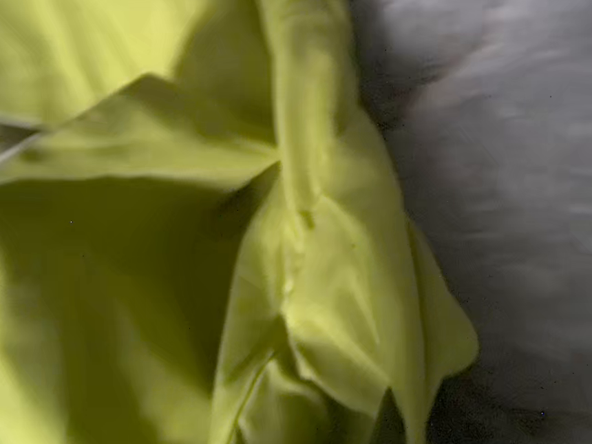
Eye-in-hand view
In this photo, of pixel (581, 431) and pixel (217, 434), the one closer to the camera is pixel (581, 431).
Going straight from pixel (361, 347) to pixel (217, 434) covers 1.7 in.
In this image, the depth of pixel (361, 347) is roughly 3.8 in.
